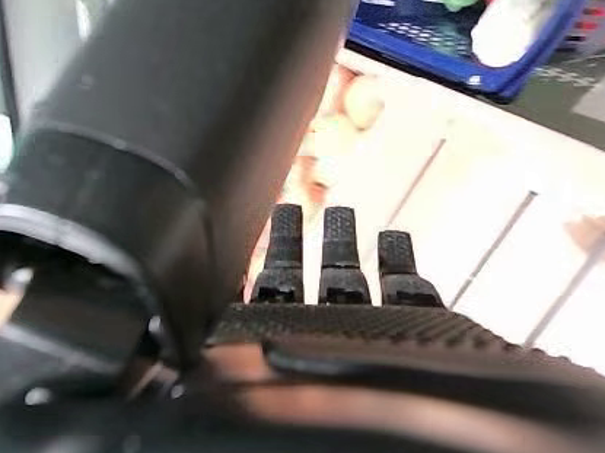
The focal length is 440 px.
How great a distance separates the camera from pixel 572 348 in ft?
1.201

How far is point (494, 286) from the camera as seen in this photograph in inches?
16.67

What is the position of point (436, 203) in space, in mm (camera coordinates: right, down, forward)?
(144, -25, 469)

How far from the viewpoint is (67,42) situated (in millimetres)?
1892

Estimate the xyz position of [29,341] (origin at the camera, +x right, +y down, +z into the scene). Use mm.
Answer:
(-31, 13, 52)

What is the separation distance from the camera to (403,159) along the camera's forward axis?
0.432m

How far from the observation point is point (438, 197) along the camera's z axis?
1.525 ft

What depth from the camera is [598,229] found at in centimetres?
36.1

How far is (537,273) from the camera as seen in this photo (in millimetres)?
394

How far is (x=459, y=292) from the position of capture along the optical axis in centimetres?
45.1

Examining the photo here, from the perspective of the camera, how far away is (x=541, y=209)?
396 millimetres

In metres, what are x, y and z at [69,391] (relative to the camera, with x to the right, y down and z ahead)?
(-0.027, 0.019, 0.053)
